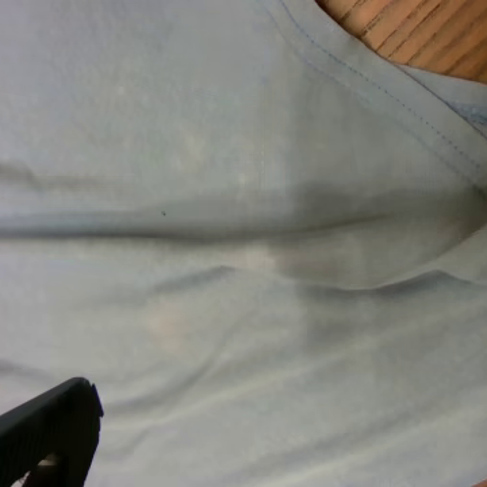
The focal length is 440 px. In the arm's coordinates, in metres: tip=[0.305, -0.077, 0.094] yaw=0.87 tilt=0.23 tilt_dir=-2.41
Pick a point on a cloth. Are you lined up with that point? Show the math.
Cloth: at (287, 232)
Where the gripper would land: (357, 235)
Gap right in the image ~ -0.031 m
Gap up in the image ~ -0.002 m
Image right, in the arm's axes = (cos(yaw), sin(yaw)) = (cos(0.87), sin(0.87)) = (0.645, 0.764)
Image up, in the arm's axes = (-sin(yaw), cos(yaw)) = (-0.764, 0.645)
Move = gap right * image right + gap up * image up = -0.031 * (0.645, 0.764) + (-0.002) * (-0.764, 0.645) = (-0.018, -0.025) m
Target = tip + move = (0.305, -0.077) + (-0.018, -0.025) = (0.287, -0.102) m
Distance to move = sqrt((-0.018)**2 + (-0.025)**2) = 0.031 m
Lined up (within 0.02 m)? 0.031 >= 0.02, so no
